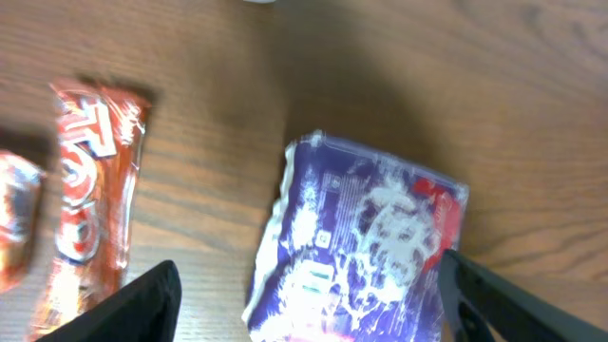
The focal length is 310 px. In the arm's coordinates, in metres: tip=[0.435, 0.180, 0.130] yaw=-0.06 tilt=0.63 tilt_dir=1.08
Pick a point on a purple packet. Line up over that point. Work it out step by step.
Purple packet: at (366, 219)
Spot straight below the gripper: (246, 242)
Gap right in the picture ≈ 0.062 m
Gap up in the picture ≈ 0.018 m
Picture right, in the arm's axes = (cos(yaw), sin(yaw)) = (cos(-0.06), sin(-0.06)) = (0.998, -0.060)
Picture up, in the arm's axes = (-sin(yaw), cos(yaw)) = (0.060, 0.998)
Move = gap right * picture right + gap up * picture up = 0.062 * (0.998, -0.060) + 0.018 * (0.060, 0.998) = (0.063, 0.014) m
Target = tip + move = (0.435, 0.180) + (0.063, 0.014) = (0.498, 0.194) m
Length of the move = sqrt(0.063^2 + 0.014^2) = 0.065 m
Lined up before the move (within 0.02 m)? 0.065 >= 0.02, so no
